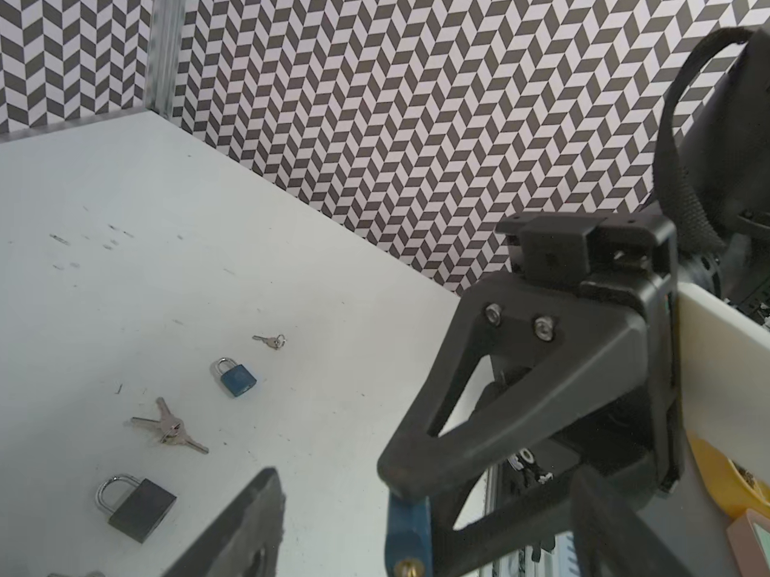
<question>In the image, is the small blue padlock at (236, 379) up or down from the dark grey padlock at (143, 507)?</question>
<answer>Up.</answer>
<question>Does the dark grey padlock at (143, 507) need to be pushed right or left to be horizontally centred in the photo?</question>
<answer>Right.</answer>
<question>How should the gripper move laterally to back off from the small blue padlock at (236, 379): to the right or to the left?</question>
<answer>Right.</answer>
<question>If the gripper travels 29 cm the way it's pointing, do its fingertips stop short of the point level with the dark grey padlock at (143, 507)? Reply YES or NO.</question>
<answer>NO.</answer>
